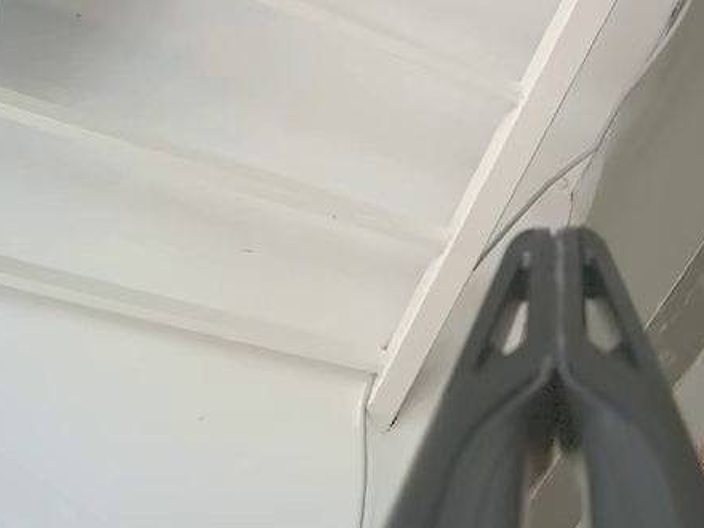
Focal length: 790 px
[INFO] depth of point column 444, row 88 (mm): 1002
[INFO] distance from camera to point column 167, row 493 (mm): 947
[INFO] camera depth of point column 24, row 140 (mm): 960
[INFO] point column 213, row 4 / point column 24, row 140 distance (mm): 258
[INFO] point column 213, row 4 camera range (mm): 955
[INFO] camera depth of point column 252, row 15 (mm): 957
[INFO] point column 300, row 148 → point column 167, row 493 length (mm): 438
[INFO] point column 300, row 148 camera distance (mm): 1060
